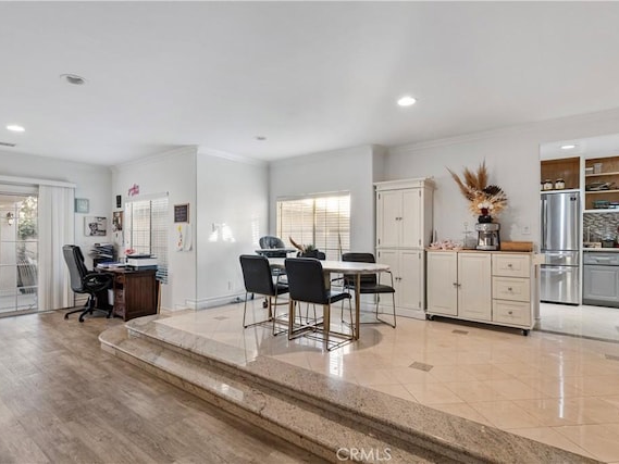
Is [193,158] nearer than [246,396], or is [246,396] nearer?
[246,396]

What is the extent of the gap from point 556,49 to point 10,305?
7776 millimetres

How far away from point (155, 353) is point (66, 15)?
3039 mm

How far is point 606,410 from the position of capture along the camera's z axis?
2.38 metres

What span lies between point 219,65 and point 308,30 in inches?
34.0

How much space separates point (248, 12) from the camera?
7.06ft

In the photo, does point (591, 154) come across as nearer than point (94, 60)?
No

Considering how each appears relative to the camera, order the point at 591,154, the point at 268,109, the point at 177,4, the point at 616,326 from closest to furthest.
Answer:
1. the point at 177,4
2. the point at 268,109
3. the point at 616,326
4. the point at 591,154

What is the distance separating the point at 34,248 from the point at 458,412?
6768 mm

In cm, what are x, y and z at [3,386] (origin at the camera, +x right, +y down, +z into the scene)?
(-268, 135, 301)

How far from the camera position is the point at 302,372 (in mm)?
2890

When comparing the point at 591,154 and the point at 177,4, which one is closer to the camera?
the point at 177,4

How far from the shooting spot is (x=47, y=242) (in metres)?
5.88

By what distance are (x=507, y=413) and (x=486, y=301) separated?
2.26 meters

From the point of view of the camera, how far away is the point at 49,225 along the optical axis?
591 cm

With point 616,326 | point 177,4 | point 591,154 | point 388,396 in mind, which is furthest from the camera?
point 591,154

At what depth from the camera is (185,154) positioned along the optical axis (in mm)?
5478

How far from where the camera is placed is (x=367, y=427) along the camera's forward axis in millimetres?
2259

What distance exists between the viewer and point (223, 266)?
5776mm

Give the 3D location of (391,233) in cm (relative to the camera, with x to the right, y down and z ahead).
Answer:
(120, 2, 517)

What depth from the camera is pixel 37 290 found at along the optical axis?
5837 millimetres

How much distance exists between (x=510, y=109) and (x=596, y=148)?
292 cm

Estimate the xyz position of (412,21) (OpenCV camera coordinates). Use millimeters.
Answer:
(667, -1365, 2266)
